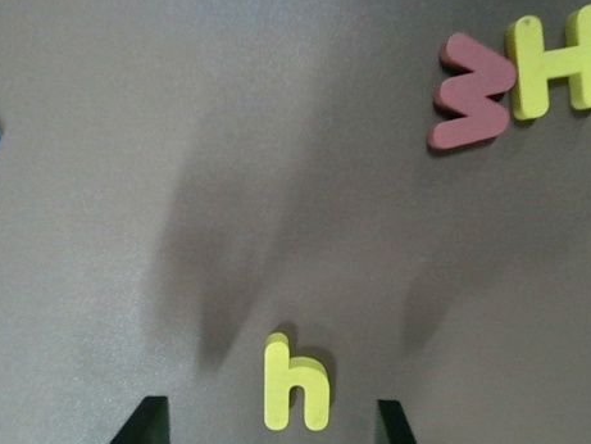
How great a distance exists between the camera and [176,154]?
0.557 feet

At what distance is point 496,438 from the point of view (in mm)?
185

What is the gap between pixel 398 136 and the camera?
0.170 meters

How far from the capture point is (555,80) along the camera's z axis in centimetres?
16.9

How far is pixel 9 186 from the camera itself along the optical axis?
0.559ft

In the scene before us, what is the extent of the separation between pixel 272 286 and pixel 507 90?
4.02 inches

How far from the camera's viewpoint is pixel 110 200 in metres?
0.171

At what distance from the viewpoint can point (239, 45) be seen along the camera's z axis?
16.6cm

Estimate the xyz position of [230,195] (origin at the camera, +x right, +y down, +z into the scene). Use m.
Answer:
(-0.022, -0.009, 0.172)

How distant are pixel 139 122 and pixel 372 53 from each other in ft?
0.266

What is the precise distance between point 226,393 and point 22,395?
0.075 m

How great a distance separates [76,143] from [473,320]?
153mm

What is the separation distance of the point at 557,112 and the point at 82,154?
0.162m

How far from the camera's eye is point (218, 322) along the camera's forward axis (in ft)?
0.582

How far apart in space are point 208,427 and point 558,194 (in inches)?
6.01

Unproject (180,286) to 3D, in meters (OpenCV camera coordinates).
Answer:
(-0.041, 0.023, 0.175)

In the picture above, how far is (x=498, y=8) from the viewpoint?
6.53 inches

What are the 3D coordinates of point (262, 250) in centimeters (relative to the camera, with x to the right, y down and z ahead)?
(-1.2, 1.0, 17.4)
